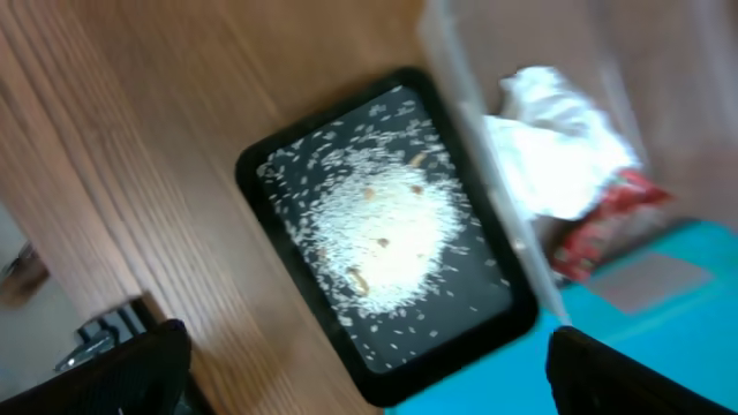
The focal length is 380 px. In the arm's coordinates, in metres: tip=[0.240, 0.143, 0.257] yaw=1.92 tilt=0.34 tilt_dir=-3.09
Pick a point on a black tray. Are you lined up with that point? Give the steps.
Black tray: pixel (475, 318)
Where the gripper would land: (340, 206)
Offset right in the picture ≈ 0.139 m
Offset up in the picture ≈ -0.118 m
Picture right, in the arm's axes = (cos(yaw), sin(yaw)) = (cos(1.92), sin(1.92)) = (-0.342, 0.940)
Picture up, in the arm's axes = (-sin(yaw), cos(yaw)) = (-0.940, -0.342)
Move = offset right * picture right + offset up * picture up = 0.139 * (-0.342, 0.940) + (-0.118) * (-0.940, -0.342) = (0.063, 0.171) m
Target = tip + move = (0.240, 0.143) + (0.063, 0.171) = (0.303, 0.314) m
Distance to move = sqrt(0.063^2 + 0.171^2) = 0.182 m
Lined up (within 0.02 m)? 0.182 >= 0.02, so no
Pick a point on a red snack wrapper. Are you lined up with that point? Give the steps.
Red snack wrapper: pixel (634, 194)
Where the gripper would land: (340, 206)
Offset right in the picture ≈ 0.290 m
Offset up in the picture ≈ 0.015 m
Picture right, in the arm's axes = (cos(yaw), sin(yaw)) = (cos(1.92), sin(1.92)) = (-0.342, 0.940)
Picture up, in the arm's axes = (-sin(yaw), cos(yaw)) = (-0.940, -0.342)
Move = offset right * picture right + offset up * picture up = 0.290 * (-0.342, 0.940) + 0.015 * (-0.940, -0.342) = (-0.113, 0.267) m
Target = tip + move = (0.240, 0.143) + (-0.113, 0.267) = (0.127, 0.410) m
Distance to move = sqrt((-0.113)^2 + 0.267^2) = 0.290 m
Lined up (within 0.02 m)? 0.290 >= 0.02, so no
